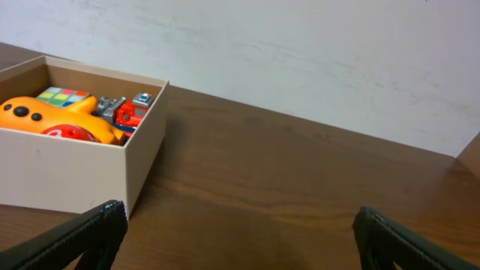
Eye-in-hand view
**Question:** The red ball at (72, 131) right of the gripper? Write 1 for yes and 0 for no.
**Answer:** 0

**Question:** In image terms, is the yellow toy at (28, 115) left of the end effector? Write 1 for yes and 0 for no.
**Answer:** 1

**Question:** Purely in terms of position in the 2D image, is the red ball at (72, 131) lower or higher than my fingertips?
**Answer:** higher

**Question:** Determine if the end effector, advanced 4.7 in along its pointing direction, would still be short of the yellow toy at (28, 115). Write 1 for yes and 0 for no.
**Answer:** 1

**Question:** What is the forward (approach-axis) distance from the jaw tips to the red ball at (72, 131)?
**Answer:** 15.3 cm

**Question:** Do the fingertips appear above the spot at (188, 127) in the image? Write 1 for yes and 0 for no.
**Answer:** 0

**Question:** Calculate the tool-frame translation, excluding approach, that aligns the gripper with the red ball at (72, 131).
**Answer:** left 17.1 cm; down 2.9 cm

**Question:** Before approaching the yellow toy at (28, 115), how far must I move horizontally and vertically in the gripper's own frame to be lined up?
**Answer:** left 23.5 cm; down 2.2 cm

